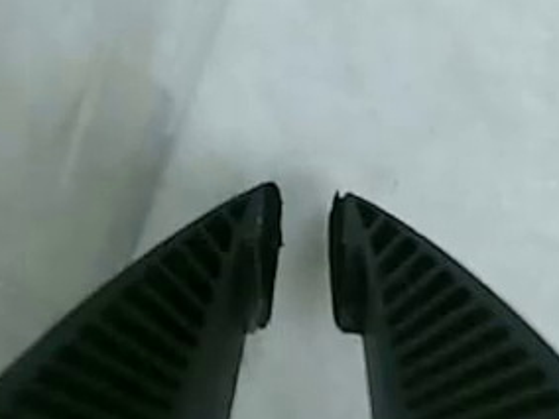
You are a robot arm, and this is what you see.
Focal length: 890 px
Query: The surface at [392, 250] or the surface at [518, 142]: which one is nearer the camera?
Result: The surface at [392, 250]
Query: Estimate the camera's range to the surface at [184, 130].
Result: Approx. 152 mm
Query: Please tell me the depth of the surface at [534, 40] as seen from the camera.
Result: Approx. 149 mm
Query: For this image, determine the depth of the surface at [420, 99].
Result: Approx. 151 mm
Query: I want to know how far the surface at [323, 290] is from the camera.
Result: Approx. 158 mm
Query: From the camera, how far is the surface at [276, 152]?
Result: Approx. 153 mm
